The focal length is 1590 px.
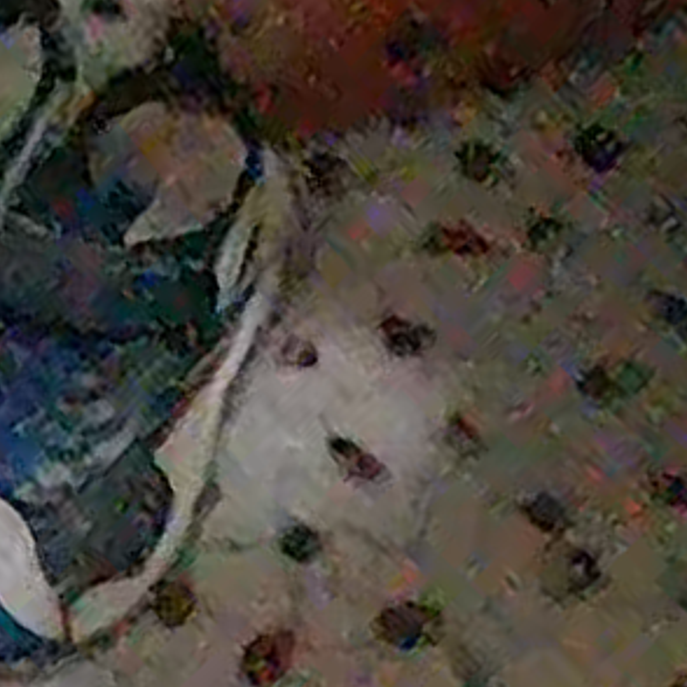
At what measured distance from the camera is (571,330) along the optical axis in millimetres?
584

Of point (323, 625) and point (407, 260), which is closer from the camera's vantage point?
point (323, 625)

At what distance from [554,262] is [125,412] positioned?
17.4 centimetres

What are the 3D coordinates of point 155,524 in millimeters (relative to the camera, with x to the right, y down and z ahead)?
(-61, 59, 514)

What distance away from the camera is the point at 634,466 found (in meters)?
0.56

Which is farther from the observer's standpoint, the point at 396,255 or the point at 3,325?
the point at 396,255

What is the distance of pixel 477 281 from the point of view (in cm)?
59.1

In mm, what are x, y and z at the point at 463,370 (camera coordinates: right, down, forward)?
(43, 10, 580)

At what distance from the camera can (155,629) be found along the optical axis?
1.696 feet

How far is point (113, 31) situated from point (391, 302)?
0.17m

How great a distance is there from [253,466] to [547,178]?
15.4cm

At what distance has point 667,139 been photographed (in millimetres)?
599

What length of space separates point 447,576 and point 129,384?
128 mm

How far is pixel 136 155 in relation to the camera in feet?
1.81

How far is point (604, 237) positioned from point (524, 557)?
0.406 feet

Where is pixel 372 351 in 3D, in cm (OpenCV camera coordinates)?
(1.0, 0.3, 57.8)

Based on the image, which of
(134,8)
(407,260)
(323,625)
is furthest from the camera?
(134,8)

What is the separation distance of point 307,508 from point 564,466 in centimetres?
9.1

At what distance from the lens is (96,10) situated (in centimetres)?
65.5

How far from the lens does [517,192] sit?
0.60 metres

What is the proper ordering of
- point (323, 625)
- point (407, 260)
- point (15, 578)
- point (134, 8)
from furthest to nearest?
point (134, 8) > point (407, 260) > point (323, 625) > point (15, 578)

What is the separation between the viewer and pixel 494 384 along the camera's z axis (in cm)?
57.9

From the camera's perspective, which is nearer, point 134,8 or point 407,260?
point 407,260
